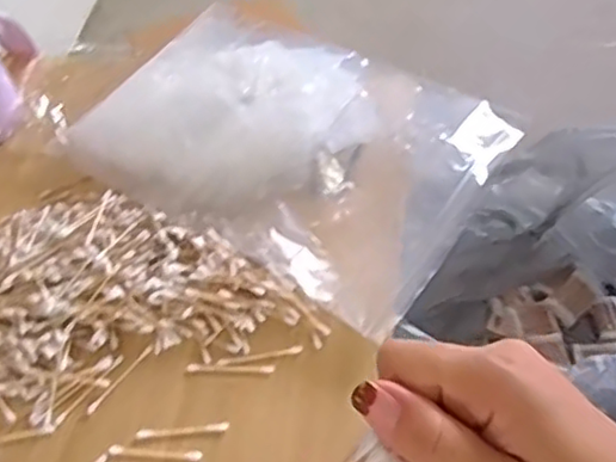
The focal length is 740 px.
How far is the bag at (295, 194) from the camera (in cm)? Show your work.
Edges: (143, 64), (453, 245)
Physical size ~ 35.5 cm
Apparent size = sqrt((453 - 143)**2 + (245 - 64)**2) = 359 px
Distance = focal length * physical size / apparent size = 740 * 35.5 / 359 = 73.2 cm
